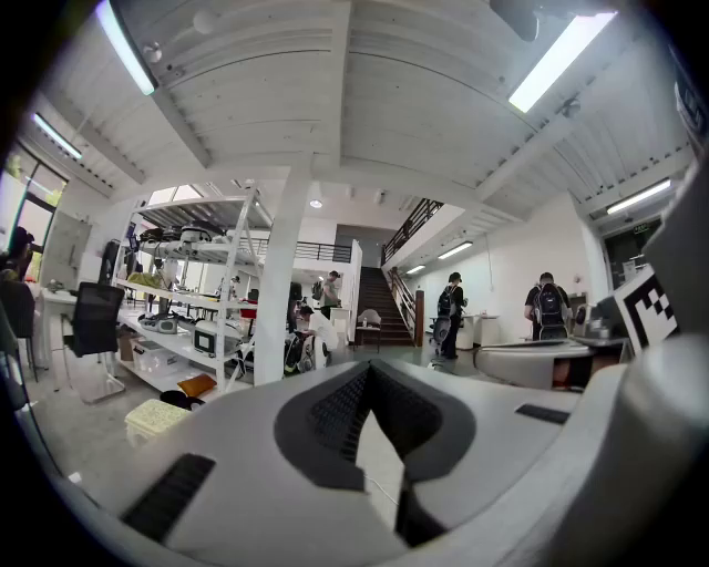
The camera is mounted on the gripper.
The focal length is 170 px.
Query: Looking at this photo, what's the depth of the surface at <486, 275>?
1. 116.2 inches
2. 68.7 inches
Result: 1
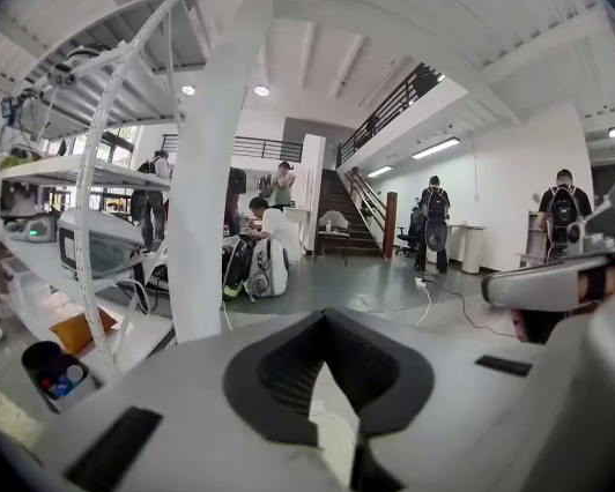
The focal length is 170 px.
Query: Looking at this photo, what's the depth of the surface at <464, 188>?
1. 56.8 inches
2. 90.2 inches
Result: 2
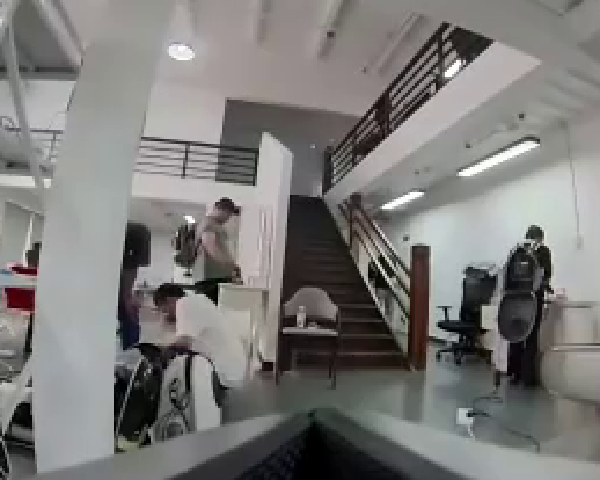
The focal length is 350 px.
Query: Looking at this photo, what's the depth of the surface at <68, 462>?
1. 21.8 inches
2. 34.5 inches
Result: 2
